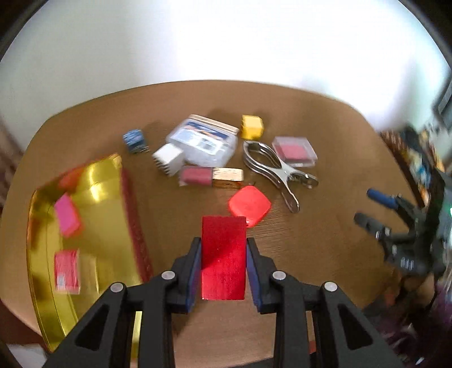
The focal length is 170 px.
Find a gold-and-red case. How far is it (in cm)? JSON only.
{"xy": [211, 177], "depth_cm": 22.1}
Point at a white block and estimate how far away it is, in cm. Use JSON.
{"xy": [168, 158], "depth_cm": 21.0}
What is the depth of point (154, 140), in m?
0.26
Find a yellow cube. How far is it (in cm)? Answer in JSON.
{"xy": [252, 127], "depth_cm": 26.9}
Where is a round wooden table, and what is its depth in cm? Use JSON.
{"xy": [325, 243], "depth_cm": 23.4}
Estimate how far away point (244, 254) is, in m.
0.11
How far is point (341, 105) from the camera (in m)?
0.46
